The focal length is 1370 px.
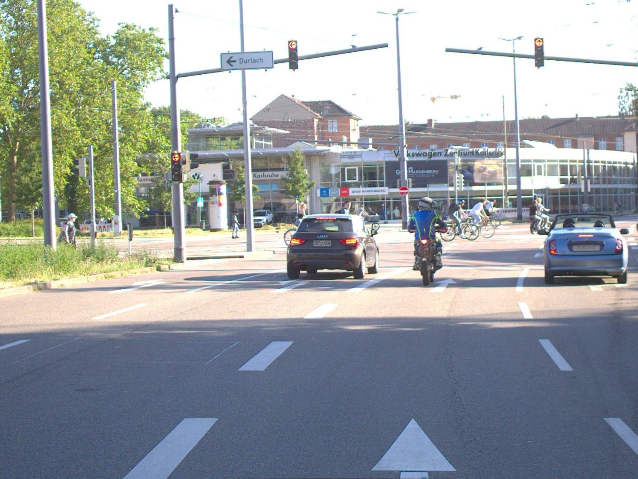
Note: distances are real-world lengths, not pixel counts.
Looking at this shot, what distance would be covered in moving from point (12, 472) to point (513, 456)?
3.10m

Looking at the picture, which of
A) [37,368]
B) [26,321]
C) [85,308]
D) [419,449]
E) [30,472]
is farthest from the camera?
[85,308]

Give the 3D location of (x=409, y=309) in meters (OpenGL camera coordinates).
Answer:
(1.38, -1.06, -20.84)

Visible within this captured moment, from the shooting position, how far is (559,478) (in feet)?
25.9

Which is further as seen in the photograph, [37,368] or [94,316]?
[94,316]

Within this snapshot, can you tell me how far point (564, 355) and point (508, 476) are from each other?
6.63m

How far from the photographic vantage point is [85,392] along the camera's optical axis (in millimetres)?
11736

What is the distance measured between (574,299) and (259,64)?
58.1 ft

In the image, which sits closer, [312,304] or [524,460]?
[524,460]

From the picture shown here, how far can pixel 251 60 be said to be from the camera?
38395mm

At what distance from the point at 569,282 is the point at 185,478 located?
2094 cm

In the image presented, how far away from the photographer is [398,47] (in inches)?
1511

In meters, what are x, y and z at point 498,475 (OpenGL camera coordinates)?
(1.06, -1.38, -8.03)

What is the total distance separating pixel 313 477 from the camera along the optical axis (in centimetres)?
805

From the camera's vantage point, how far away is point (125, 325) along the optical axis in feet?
60.0

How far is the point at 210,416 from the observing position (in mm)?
10293

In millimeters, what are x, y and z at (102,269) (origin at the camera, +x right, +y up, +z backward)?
(-4867, -669, -30723)

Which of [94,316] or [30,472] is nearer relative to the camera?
[30,472]

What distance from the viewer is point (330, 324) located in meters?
18.4

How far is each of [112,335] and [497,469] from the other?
950 cm

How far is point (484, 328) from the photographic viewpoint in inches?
695

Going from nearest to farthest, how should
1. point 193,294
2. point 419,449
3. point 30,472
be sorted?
point 30,472
point 419,449
point 193,294

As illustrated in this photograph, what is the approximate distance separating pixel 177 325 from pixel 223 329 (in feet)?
2.89
